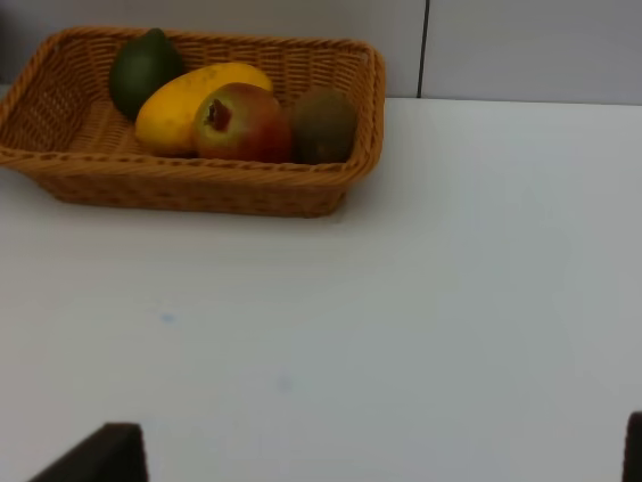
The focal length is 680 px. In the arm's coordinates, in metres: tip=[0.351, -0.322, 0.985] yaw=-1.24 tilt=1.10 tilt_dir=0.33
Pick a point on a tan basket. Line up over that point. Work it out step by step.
Tan basket: pixel (206, 188)
Spot straight below the gripper: below the picture
Error right in the picture: about -0.121 m
Error up in the picture: about 0.338 m
Picture right, in the arm's axes = (cos(yaw), sin(yaw)) = (cos(-1.24), sin(-1.24)) = (0.325, -0.946)
Picture up, in the arm's axes = (-sin(yaw), cos(yaw)) = (0.946, 0.325)
Move = error right * picture right + error up * picture up = -0.121 * (0.325, -0.946) + 0.338 * (0.946, 0.325) = (0.280, 0.224) m
Goal = tip + move = (0.351, -0.322) + (0.280, 0.224) = (0.631, -0.098) m
Distance to move = sqrt(0.280^2 + 0.224^2) = 0.359 m
Lined up already (within 0.02 m)? 0.359 >= 0.02, so no
